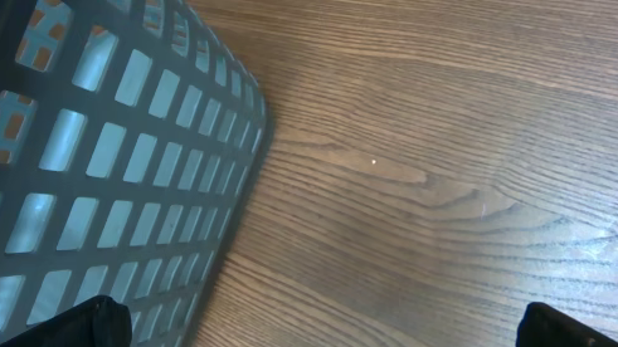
Query: Please state the horizontal and vertical adjustment that aligns the gripper's axis with the grey plastic lattice basket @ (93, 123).
Options: left 98 mm and up 15 mm | right 98 mm and up 15 mm
Result: left 98 mm and up 15 mm
Query: What is the depth gap between the gripper fingertips and the grey plastic lattice basket, along the approach direction only?
Options: 98 mm | 143 mm | 67 mm
Result: 98 mm
